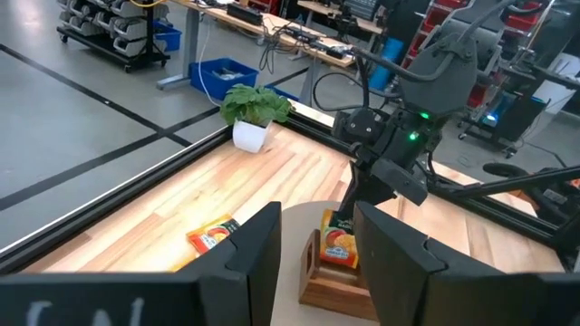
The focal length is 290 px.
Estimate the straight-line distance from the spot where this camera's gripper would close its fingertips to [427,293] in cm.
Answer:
5.4

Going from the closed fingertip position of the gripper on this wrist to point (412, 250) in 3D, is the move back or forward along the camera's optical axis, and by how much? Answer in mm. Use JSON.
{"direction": "back", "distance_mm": 41}

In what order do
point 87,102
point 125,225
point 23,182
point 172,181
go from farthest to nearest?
point 87,102 → point 23,182 → point 172,181 → point 125,225

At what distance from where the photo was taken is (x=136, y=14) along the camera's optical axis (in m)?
2.48

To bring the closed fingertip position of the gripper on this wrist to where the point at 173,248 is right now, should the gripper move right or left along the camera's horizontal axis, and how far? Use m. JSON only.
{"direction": "left", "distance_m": 0.167}

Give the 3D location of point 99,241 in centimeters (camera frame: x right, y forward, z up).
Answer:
(-24.4, 36.7, -9.6)

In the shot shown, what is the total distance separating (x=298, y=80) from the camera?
11.741 feet

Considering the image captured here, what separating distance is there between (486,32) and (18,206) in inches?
70.60

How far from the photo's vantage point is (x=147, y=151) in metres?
1.86

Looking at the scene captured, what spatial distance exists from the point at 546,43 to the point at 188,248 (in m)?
4.29

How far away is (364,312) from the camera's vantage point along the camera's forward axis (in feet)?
1.21

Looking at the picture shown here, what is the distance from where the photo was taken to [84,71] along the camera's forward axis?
2.47 metres

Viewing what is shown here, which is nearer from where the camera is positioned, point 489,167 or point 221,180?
point 221,180

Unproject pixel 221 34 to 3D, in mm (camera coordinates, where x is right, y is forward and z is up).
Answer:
(-958, 3952, 1771)

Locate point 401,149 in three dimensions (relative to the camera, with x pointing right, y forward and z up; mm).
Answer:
(127, 338, 18)

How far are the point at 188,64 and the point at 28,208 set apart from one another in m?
1.87

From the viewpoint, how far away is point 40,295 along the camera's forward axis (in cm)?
3.4

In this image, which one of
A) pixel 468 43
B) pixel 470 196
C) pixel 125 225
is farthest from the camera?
pixel 470 196

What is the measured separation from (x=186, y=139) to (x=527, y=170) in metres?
3.47

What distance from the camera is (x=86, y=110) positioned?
2032mm

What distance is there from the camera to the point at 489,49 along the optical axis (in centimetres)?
31.0

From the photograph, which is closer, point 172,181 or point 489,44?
point 489,44

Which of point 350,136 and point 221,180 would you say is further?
point 221,180

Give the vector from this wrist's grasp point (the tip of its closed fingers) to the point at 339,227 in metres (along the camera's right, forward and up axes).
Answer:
(0.052, 0.275, -0.063)

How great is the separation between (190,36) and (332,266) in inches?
109.36

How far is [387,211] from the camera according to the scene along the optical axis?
0.58m

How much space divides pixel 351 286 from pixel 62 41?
3639 mm
